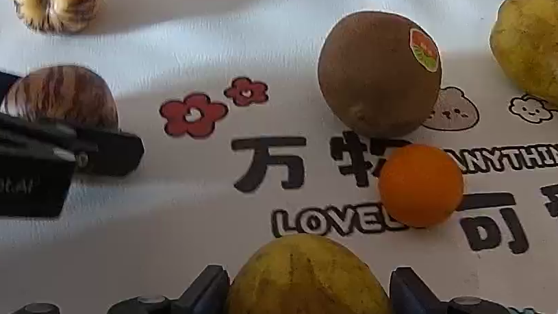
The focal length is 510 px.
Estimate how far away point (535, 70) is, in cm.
24.8
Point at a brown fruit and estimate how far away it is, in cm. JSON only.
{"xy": [378, 62], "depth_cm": 20.9}
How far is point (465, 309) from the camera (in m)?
0.096
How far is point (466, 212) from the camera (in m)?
0.215
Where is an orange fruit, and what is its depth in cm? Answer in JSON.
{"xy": [420, 176], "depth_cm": 19.5}
